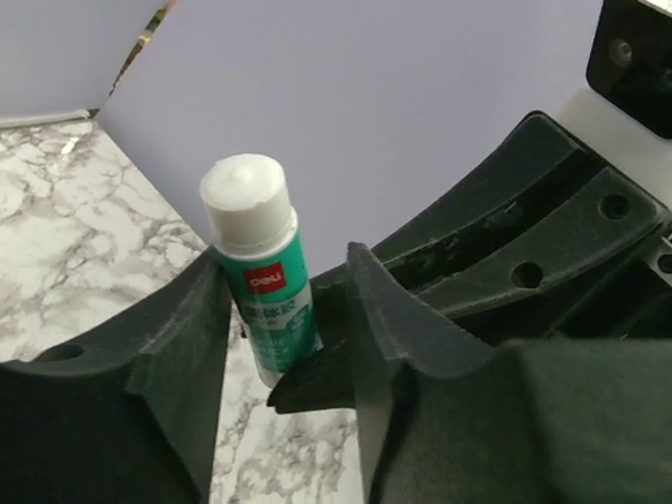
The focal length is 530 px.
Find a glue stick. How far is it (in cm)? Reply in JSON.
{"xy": [245, 194], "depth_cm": 10.8}
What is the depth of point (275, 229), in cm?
11.4
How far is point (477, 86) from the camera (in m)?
0.714
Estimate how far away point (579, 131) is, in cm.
18.6
